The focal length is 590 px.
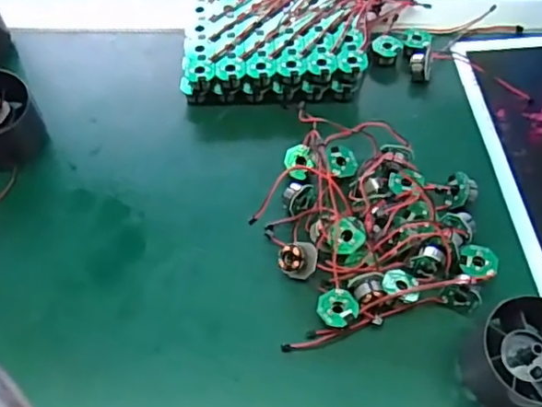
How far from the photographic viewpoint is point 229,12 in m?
0.42

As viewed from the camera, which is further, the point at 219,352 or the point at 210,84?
the point at 210,84

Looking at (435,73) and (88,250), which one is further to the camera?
(435,73)

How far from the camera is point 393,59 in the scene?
1.409ft

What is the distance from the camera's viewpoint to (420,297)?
31.3 cm

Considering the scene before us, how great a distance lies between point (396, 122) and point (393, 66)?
1.75 inches

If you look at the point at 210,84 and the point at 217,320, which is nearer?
the point at 217,320

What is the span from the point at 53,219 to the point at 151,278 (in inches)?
2.98

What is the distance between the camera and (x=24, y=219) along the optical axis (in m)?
0.36

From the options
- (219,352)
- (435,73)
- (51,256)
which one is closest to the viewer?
(219,352)

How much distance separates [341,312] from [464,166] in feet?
0.47

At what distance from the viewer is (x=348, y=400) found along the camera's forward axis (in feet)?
0.95

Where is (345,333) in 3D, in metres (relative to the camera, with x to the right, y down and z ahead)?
(0.039, 0.070, 0.310)

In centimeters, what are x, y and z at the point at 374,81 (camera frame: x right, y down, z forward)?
(7.5, -8.7, 43.0)

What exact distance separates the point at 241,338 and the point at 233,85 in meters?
0.17

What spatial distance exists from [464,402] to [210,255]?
15.8cm

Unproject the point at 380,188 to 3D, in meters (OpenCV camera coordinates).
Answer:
(0.064, -0.009, 0.349)

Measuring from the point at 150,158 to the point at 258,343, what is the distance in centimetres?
14.7

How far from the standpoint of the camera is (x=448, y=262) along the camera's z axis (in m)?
0.31

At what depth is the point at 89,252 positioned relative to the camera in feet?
1.12

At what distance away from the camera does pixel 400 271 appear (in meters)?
0.32

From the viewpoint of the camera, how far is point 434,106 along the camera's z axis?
0.41 m

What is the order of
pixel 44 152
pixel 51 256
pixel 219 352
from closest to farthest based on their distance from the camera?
pixel 219 352
pixel 51 256
pixel 44 152
